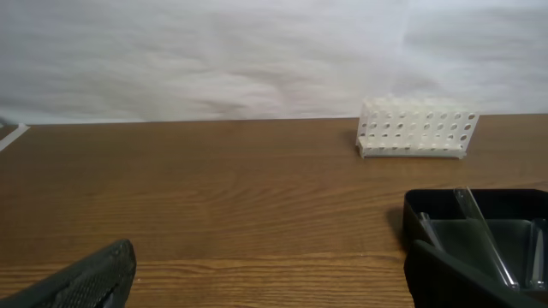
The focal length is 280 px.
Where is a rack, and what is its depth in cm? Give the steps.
Location: (414, 128)
Opposite edges: (358, 127), (474, 128)
Apparent span = sqrt((474 - 358)^2 + (128 - 127)^2) = 116 px
True span ≈ 19.0 cm
Depth = focal length * true span / apparent span = 280 * 19.0 / 116 = 45.9 cm
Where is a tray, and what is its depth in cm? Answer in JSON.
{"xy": [428, 205], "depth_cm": 33.9}
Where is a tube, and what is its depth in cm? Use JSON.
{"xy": [484, 235], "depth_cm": 32.3}
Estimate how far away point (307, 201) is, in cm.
38.8
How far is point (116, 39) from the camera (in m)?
0.545
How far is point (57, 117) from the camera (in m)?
0.627
